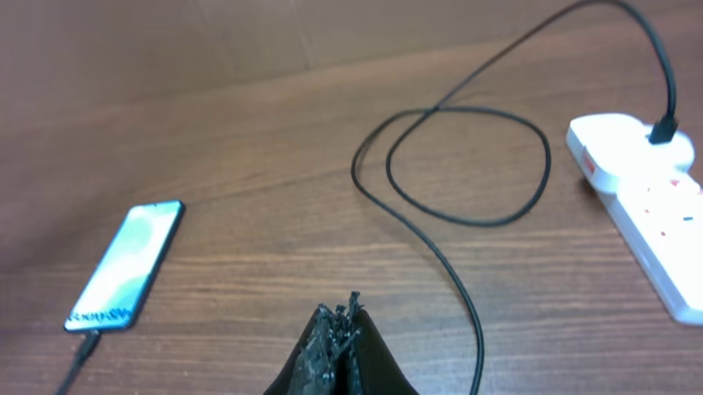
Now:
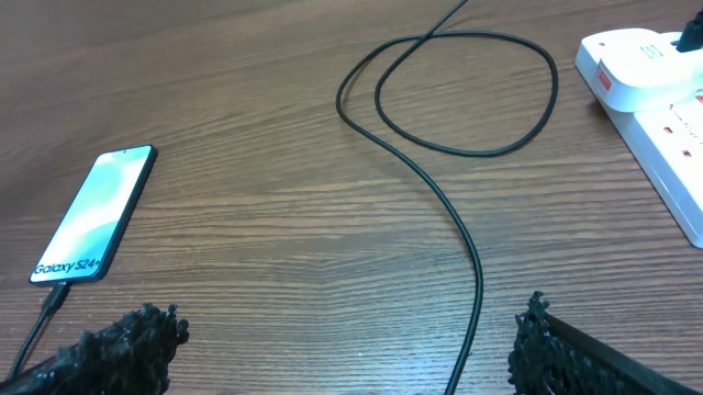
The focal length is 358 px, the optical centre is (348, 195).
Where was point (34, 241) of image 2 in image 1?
[68, 289]
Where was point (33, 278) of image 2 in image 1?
[67, 325]
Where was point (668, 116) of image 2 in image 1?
[646, 198]
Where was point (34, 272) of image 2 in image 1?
[68, 320]
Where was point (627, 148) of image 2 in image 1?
[613, 224]
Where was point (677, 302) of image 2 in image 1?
[661, 373]
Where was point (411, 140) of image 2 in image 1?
[419, 208]
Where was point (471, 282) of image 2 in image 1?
[473, 346]
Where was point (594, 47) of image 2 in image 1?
[580, 133]
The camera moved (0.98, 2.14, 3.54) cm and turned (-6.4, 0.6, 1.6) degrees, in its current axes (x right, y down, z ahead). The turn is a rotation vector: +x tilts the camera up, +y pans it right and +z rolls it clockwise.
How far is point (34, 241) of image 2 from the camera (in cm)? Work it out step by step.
Match in image 1: (68, 289)
Lens distortion: small
Corrected for the turn = (68, 289) rotated by (6.4, -0.6, -1.6) degrees = (71, 256)
Shift in x = 71 - 34 = 37 px
Pixels from centre = 71 - 348 = -277 px
Depth = (focal length * move right - pixels from centre * move ahead) / shift = (358 * 0.98 - (-277) * 3.54) / 37 = (350.84 - (-980.58)) / 37 = 1331.42 / 37 = 36.0 cm
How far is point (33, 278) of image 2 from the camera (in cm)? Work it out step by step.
Match in image 1: (67, 325)
Lens distortion: small
Corrected for the turn = (67, 325) rotated by (6.4, -0.6, -1.6) degrees = (74, 290)
Shift in x = 74 - 33 = 41 px
Pixels from centre = 74 - 348 = -274 px
Depth = (focal length * move right - pixels from centre * move ahead) / shift = (358 * 0.98 - (-274) * 3.54) / 41 = (350.84 - (-969.96)) / 41 = 1320.8 / 41 = 32.2 cm
